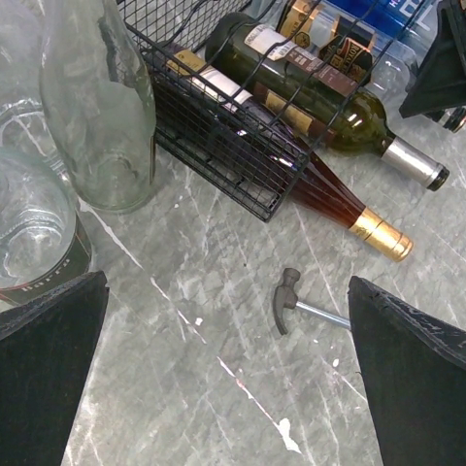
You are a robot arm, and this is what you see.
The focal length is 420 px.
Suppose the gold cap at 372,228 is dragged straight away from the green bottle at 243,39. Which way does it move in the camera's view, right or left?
right
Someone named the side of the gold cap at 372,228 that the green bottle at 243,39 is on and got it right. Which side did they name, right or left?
left
